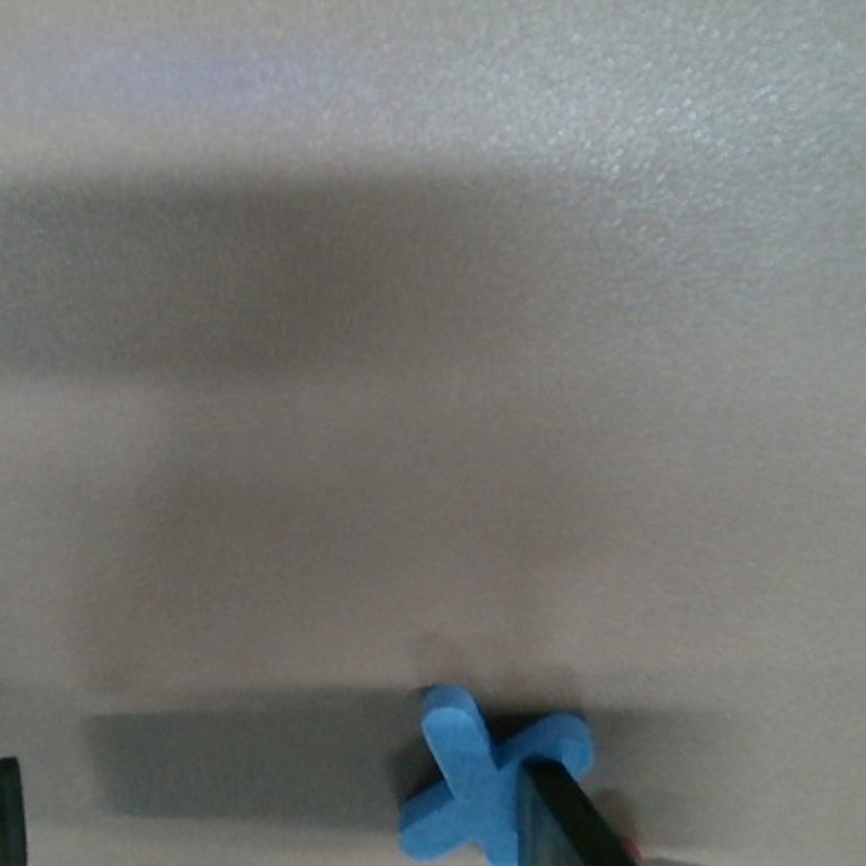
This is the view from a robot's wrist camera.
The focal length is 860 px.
The blue cross-shaped letter within 67 mm of the fingers' ends? Answer yes or no.
Yes
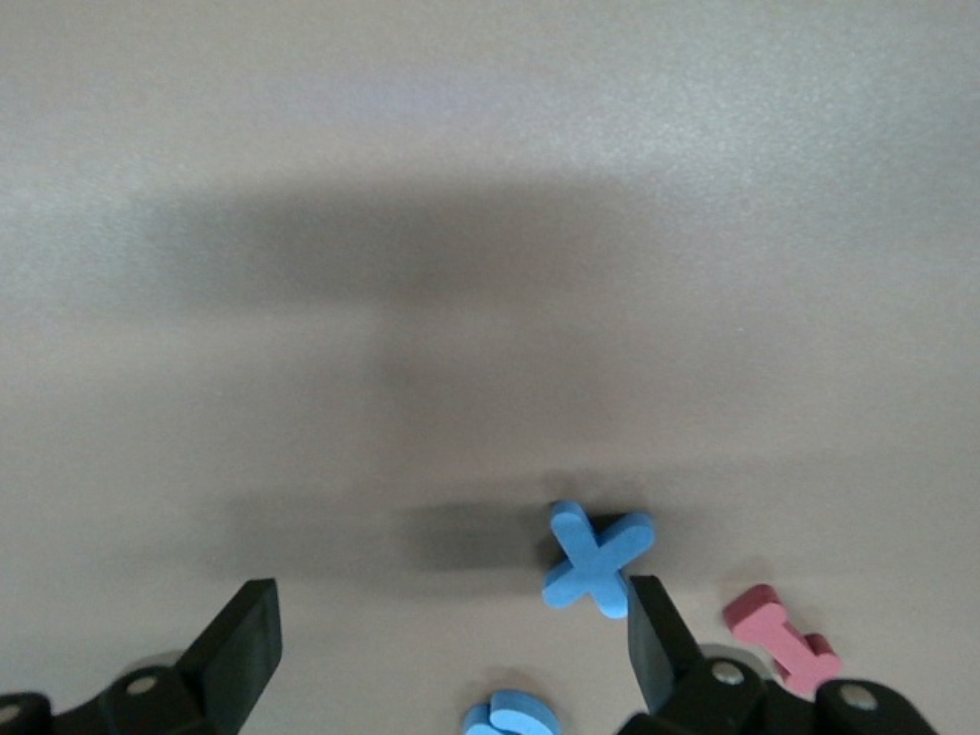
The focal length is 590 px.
The blue cross-shaped letter within 20 mm of the fingers' ends? Answer yes or no.
No
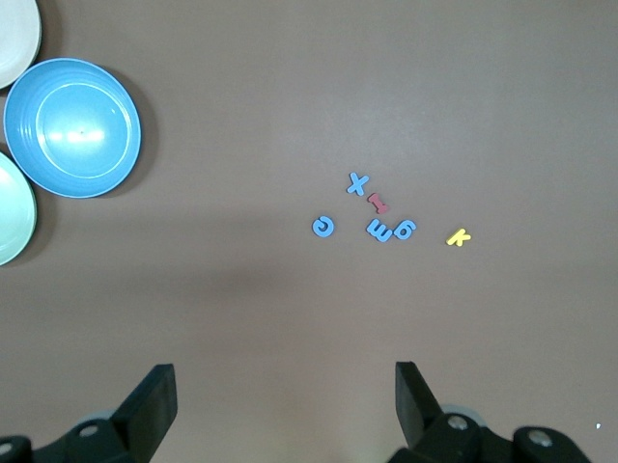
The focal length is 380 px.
The blue cross-shaped letter within 200 mm of the fingers' ends? Answer yes or no.
No
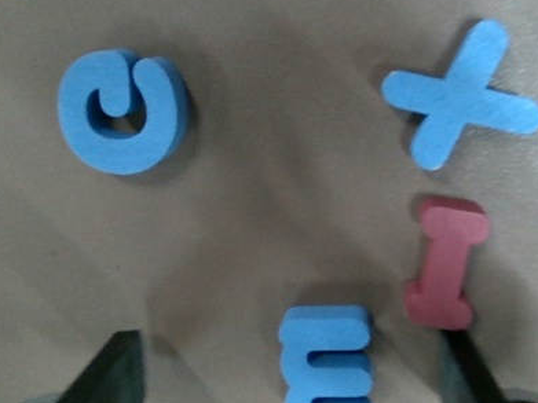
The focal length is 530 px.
The blue cross-shaped letter within 200 mm of the fingers' ends? Answer yes or no.
Yes
